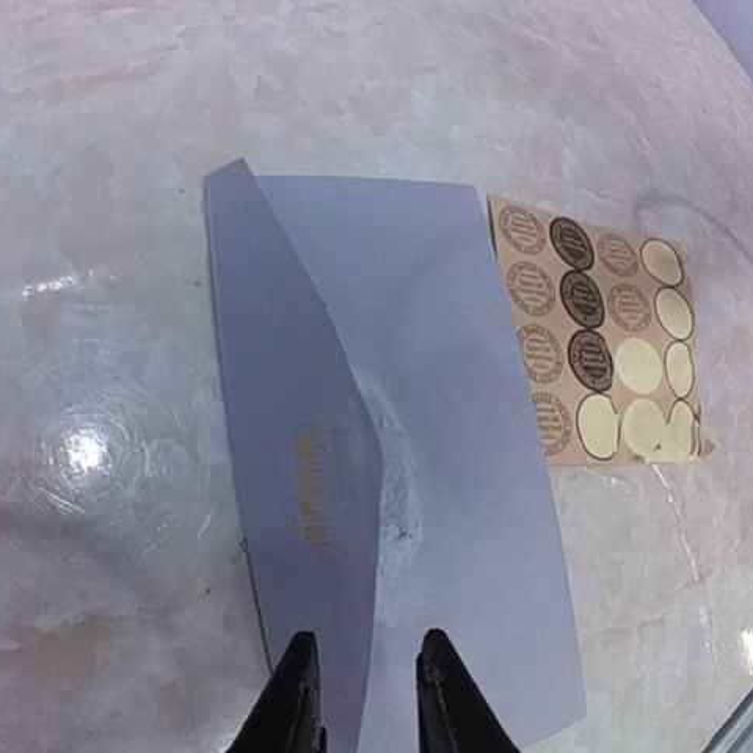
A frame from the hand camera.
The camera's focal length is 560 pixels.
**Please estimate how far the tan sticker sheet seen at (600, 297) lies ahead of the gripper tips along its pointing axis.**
About 6.4 inches.

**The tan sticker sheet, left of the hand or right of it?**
Right.

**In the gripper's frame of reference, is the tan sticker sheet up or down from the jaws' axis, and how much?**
Up by 0.7 inches.

